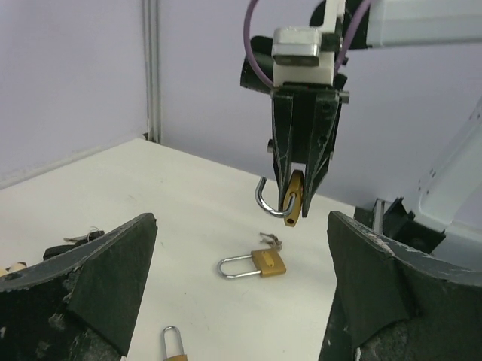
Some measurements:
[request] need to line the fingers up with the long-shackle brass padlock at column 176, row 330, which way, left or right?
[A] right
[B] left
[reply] B
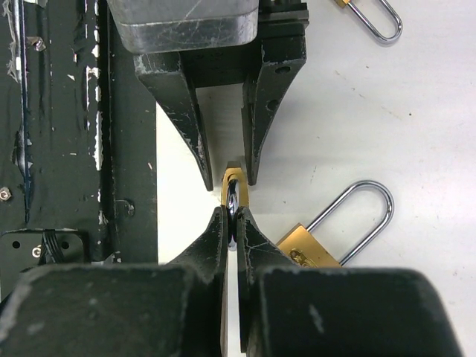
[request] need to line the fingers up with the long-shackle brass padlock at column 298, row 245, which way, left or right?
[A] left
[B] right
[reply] B
